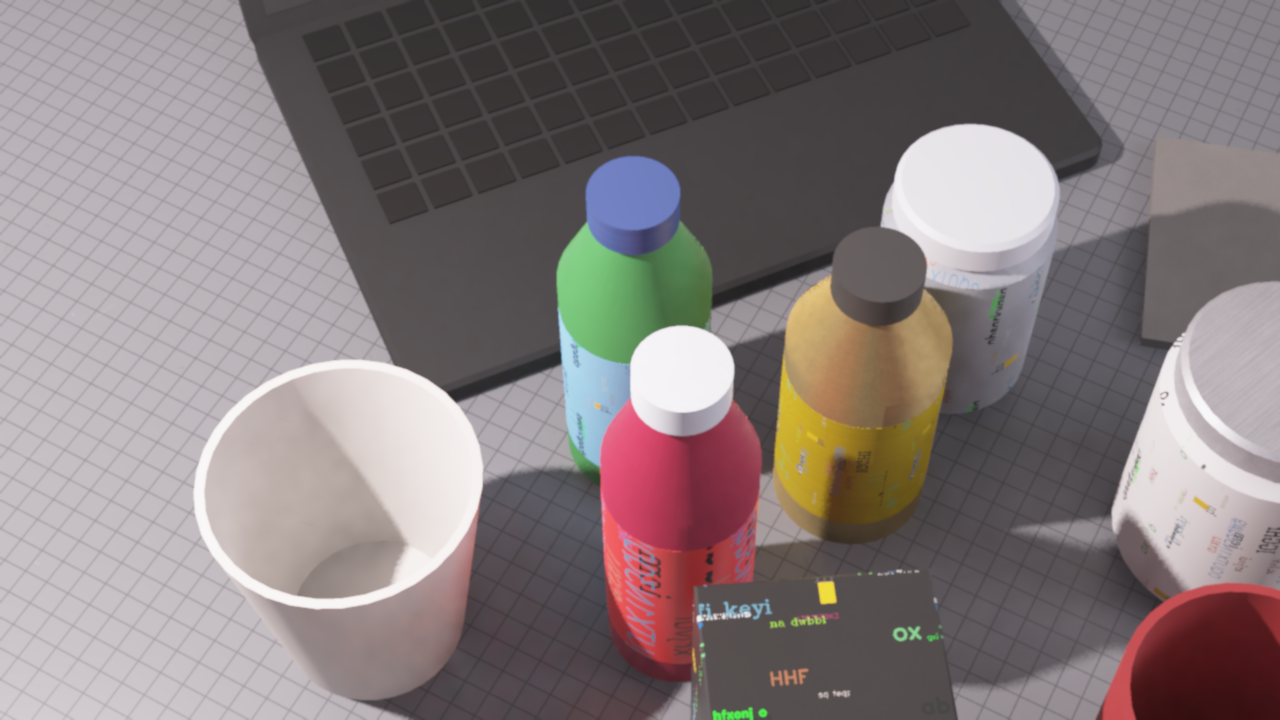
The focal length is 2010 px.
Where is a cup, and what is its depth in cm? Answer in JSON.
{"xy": [348, 520], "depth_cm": 72.1}
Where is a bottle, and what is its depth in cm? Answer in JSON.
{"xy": [675, 497], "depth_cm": 60.6}
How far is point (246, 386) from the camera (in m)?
0.78
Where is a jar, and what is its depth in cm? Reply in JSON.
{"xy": [979, 248], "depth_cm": 67.9}
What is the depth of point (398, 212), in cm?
80.6
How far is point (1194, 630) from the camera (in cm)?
62.4
